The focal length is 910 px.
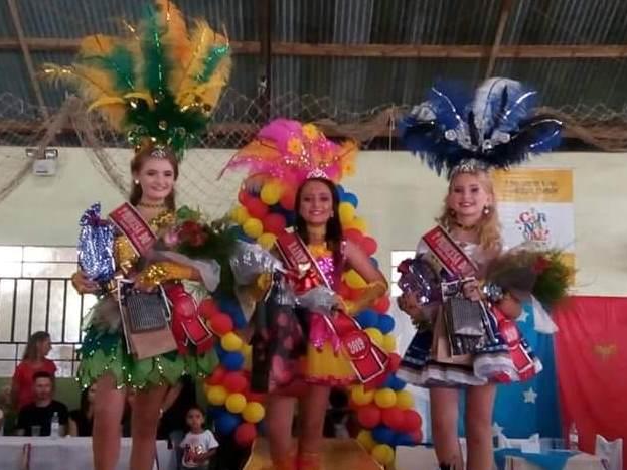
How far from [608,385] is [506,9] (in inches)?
110

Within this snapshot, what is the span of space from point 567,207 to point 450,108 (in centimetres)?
475

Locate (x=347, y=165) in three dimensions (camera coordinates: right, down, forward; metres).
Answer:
(0.15, -0.30, 3.89)

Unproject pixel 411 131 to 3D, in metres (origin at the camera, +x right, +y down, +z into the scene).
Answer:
(0.36, -0.38, 3.35)

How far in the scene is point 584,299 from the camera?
6.32 meters

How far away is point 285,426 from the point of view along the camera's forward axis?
3.20m

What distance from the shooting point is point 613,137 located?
6902 mm

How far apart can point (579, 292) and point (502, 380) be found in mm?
4665

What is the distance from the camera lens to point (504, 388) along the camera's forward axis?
617 cm

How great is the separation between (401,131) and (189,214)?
87 cm

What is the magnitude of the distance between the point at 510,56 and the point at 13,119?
3.94 metres

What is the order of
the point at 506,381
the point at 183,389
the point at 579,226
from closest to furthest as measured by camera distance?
the point at 506,381 → the point at 183,389 → the point at 579,226

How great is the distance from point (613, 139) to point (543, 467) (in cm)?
319

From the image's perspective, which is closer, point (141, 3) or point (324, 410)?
point (324, 410)

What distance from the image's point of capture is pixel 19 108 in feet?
23.2

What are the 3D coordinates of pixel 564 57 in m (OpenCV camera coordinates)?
(2.00, -1.41, 7.25)

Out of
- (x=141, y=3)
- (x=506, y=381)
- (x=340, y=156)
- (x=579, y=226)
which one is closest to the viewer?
(x=506, y=381)

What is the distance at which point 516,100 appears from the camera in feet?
10.8

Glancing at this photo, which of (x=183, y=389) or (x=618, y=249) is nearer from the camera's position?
(x=183, y=389)

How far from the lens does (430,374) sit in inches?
120

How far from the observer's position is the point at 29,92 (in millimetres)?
7535

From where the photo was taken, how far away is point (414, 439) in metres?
4.86

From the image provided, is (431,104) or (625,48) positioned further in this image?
(625,48)
